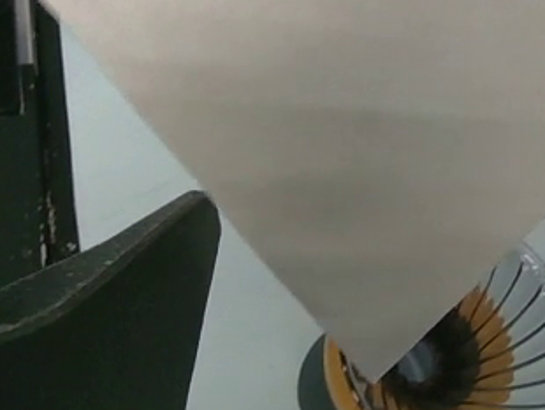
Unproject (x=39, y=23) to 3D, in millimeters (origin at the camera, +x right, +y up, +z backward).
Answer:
(-182, 144, -566)

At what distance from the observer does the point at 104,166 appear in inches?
20.75

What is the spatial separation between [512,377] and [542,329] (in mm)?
28

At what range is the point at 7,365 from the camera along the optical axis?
7.6cm

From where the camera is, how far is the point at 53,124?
53.7 cm

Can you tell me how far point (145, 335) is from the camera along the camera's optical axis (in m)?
0.114

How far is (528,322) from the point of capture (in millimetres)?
324

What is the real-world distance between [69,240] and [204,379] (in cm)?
13.4

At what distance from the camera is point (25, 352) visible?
8.0 centimetres

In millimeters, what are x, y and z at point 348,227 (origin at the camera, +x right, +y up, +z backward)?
(14, -4, -123)

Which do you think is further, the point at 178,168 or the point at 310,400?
the point at 178,168

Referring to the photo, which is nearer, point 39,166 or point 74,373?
point 74,373

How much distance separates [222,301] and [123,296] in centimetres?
39.8

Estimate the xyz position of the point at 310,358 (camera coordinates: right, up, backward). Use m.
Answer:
(0.027, -0.103, -0.485)

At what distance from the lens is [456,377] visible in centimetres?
35.1

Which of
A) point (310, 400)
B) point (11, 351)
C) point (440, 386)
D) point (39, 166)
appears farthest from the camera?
point (39, 166)

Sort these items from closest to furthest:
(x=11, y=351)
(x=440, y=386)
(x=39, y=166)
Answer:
(x=11, y=351)
(x=440, y=386)
(x=39, y=166)

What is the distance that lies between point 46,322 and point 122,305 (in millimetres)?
17

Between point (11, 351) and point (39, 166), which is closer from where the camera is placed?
point (11, 351)

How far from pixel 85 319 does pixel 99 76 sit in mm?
485

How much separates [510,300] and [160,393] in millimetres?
248

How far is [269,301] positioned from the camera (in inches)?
19.76

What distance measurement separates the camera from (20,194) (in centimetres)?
51.1
